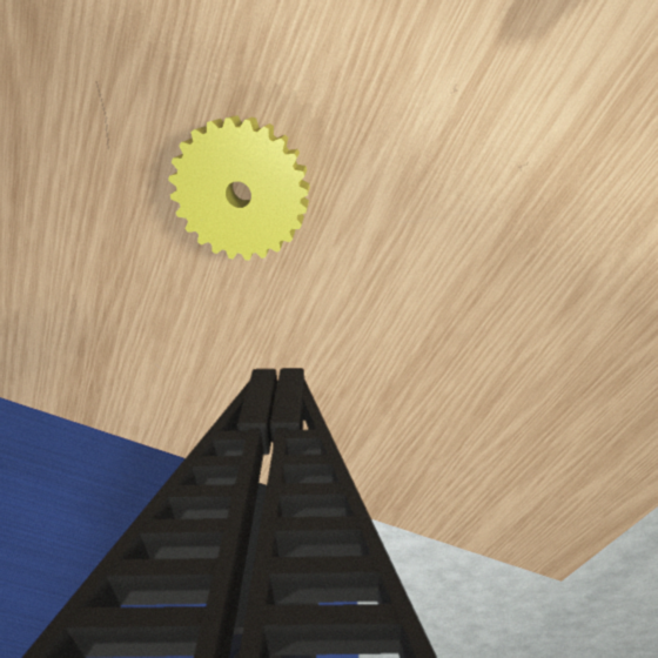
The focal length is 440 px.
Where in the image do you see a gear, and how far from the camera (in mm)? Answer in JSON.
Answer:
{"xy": [250, 166], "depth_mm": 164}

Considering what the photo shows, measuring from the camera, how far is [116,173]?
18.0cm

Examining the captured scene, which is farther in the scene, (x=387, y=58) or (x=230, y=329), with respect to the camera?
(x=230, y=329)

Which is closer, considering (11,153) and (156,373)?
(11,153)

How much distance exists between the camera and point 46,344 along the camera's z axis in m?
0.22

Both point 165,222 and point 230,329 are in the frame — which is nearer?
point 165,222

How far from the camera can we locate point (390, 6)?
5.89 inches

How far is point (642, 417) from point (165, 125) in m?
0.27

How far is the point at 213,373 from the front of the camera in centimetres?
22.9

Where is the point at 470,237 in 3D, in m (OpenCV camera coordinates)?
(0.061, -0.040, 0.189)

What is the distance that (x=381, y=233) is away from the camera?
18.9 cm

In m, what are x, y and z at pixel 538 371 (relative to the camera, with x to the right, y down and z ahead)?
(0.107, 0.022, 0.223)

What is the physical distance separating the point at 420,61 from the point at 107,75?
116mm

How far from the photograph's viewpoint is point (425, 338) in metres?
0.21

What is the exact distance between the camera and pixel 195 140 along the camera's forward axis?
16.0 cm

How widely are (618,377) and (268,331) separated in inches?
7.08

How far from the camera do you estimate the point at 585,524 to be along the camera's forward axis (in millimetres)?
280

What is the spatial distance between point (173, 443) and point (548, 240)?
0.23 meters
